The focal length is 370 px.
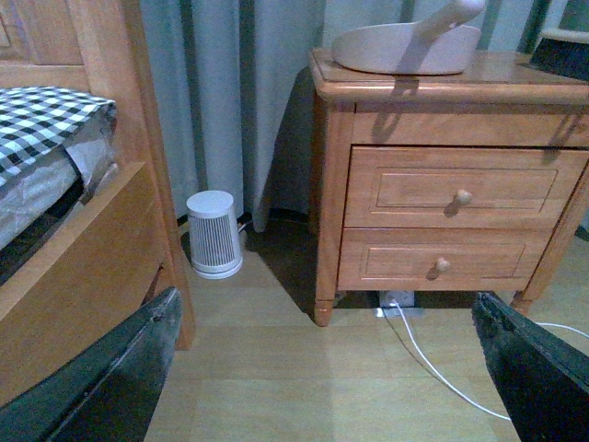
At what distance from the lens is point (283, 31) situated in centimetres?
80.8

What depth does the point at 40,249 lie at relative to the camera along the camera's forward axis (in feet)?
1.049

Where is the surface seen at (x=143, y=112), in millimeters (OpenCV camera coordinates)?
(-194, -145, 468)

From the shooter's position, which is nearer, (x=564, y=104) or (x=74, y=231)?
(x=74, y=231)

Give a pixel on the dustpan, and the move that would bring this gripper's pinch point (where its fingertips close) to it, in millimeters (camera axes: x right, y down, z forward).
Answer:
(405, 44), offset (149, -279, 417)

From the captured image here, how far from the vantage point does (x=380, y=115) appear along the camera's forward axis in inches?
21.08

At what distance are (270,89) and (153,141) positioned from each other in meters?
0.415

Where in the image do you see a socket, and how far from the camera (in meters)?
[399, 299], 0.824 meters

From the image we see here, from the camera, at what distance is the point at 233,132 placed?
86.6 centimetres

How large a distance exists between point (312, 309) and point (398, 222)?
31.8 cm

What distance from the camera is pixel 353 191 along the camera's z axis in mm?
602

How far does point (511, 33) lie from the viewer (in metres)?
0.800

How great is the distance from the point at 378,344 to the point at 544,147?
464 millimetres

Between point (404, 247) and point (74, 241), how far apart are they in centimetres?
51.3

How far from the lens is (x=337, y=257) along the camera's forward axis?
26.78 inches

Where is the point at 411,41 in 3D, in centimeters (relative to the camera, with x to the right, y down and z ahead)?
(16.7, -26.1, 51.7)

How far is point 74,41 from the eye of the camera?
431 mm

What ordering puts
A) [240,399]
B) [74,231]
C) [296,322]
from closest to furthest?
1. [74,231]
2. [240,399]
3. [296,322]

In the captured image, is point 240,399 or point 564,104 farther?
point 240,399
